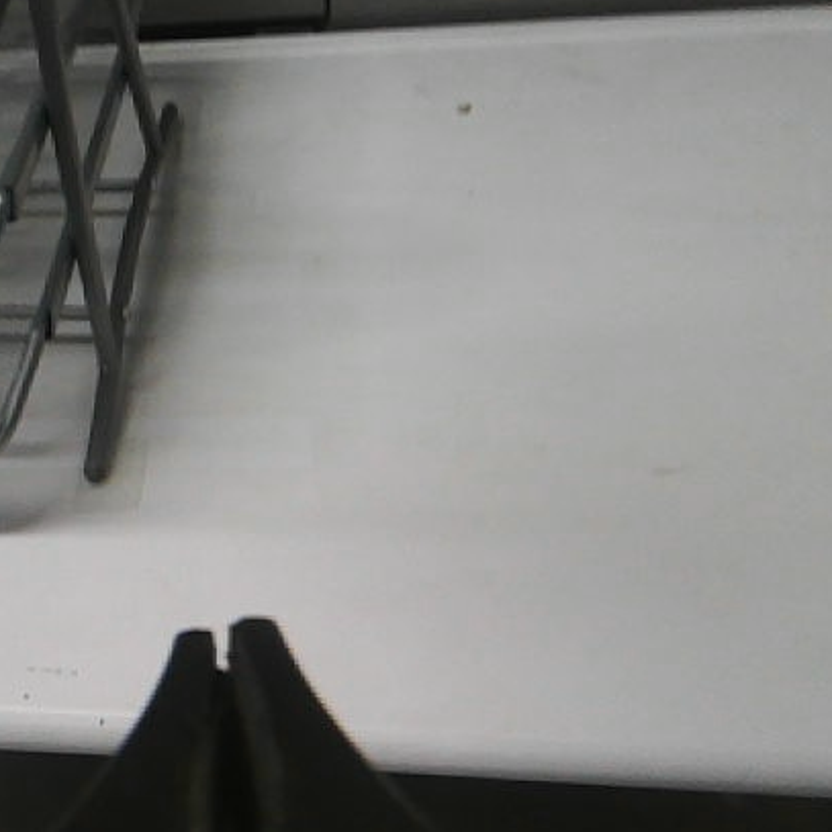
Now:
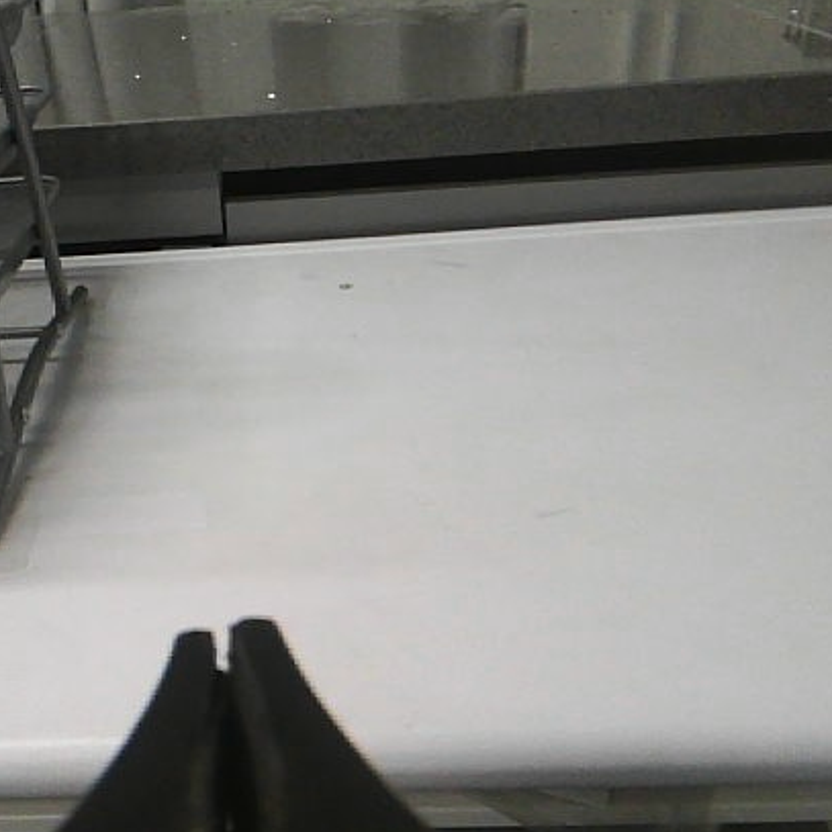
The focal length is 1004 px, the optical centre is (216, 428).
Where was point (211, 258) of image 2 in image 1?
[312, 54]
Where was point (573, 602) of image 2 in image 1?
[680, 587]
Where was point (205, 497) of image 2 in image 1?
[311, 422]
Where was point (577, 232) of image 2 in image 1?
[740, 27]
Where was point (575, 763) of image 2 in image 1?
[663, 774]
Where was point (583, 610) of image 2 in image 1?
[690, 597]
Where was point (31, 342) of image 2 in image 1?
[126, 202]
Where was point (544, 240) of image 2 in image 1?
[701, 39]
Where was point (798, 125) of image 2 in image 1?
out of view
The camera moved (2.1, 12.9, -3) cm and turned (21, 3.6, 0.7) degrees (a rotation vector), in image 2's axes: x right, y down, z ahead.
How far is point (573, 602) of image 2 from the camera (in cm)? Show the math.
In image 1: (680, 587)
Lens distortion: small
With the camera's turn undone = (680, 587) rotated by (-21, -3.6, -0.7) degrees = (666, 990)
Disparity in y = 990 − 602 = 388 px
Pixels from centre = 990 − 428 = 562 px
Depth = (focal length × move down − pixels from centre × move ahead) ÷ disparity = (1004 × 12.9 − 562 × (-3)) ÷ 388 = (12951.6 − (-1686)) ÷ 388 = 14637.6 ÷ 388 = 37.7 cm
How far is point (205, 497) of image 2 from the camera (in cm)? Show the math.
In image 1: (311, 422)
Lens distortion: small
With the camera's turn undone = (311, 422) rotated by (-21, -3.6, -0.7) degrees = (254, 805)
Disparity in y = 805 − 497 = 308 px
Pixels from centre = 805 − 428 = 377 px
Depth = (focal length × move down − pixels from centre × move ahead) ÷ disparity = (1004 × 12.9 − 377 × (-3)) ÷ 308 = (12951.6 − (-1131)) ÷ 308 = 14082.6 ÷ 308 = 45.7 cm
